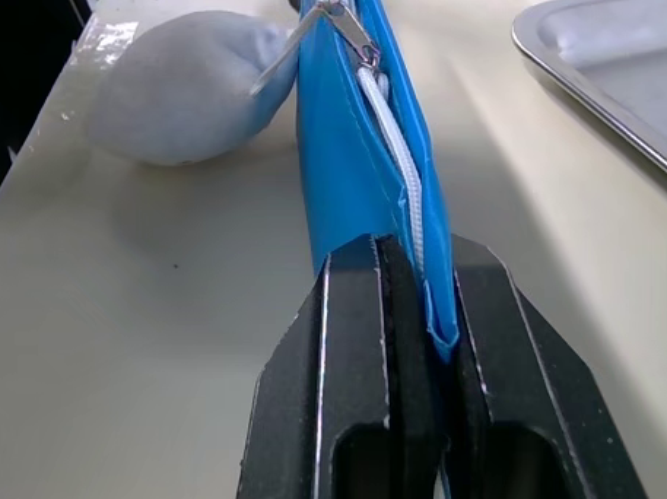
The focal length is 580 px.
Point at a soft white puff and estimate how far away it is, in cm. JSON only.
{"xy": [175, 105], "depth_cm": 19.2}
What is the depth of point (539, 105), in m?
0.254
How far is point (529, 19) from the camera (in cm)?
27.7
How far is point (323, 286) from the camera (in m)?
0.074
